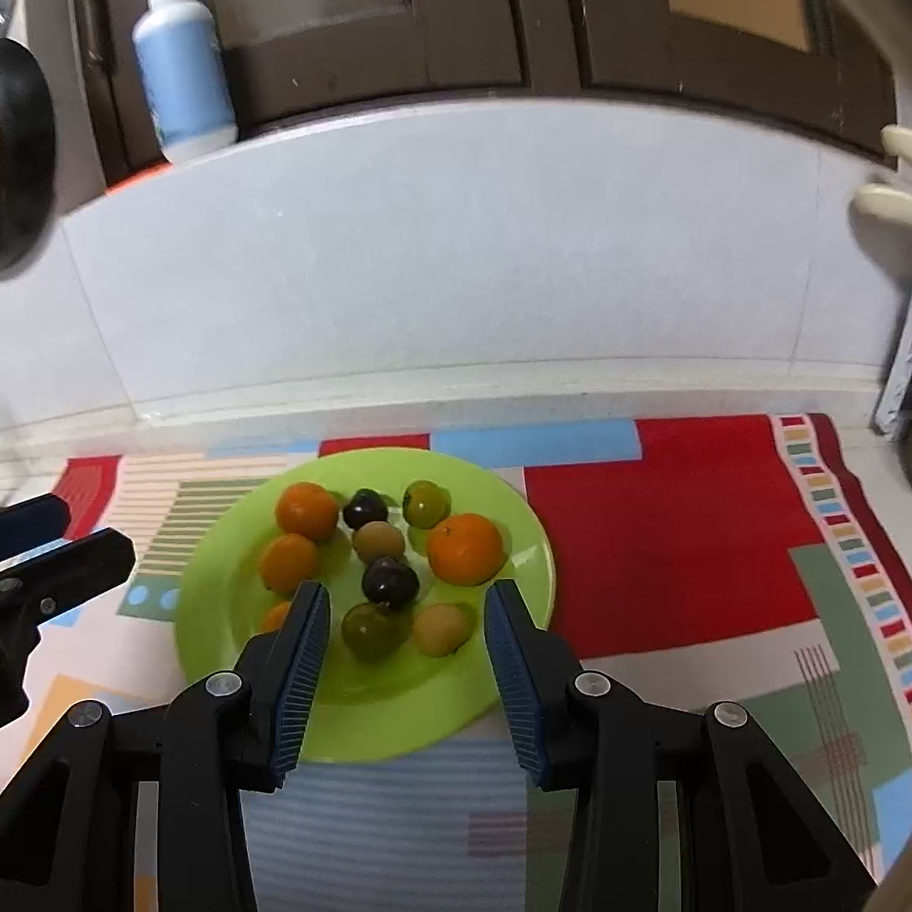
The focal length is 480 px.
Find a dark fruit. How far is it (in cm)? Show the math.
Pixel: (389, 580)
Endpoints: (365, 571), (416, 594)
Span in pixels = √((416 - 365)² + (594 - 571)²) = 56 px
Real span ≈ 2.9 cm
Depth = focal length · real span / span in pixels = 480 · 2.9 / 56 = 24.9 cm
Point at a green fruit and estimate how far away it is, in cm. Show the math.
Pixel: (428, 503)
Endpoints: (402, 504), (450, 504)
Span in pixels = 450 - 402 = 48 px
Real span ≈ 2.9 cm
Depth = focal length · real span / span in pixels = 480 · 2.9 / 48 = 29.0 cm
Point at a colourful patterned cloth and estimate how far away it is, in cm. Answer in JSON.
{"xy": [723, 559], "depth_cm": 24.6}
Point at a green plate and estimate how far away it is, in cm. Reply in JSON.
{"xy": [393, 707], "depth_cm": 20.4}
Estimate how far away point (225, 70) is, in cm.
26.3
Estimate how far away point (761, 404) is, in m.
0.314
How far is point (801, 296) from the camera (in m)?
0.268
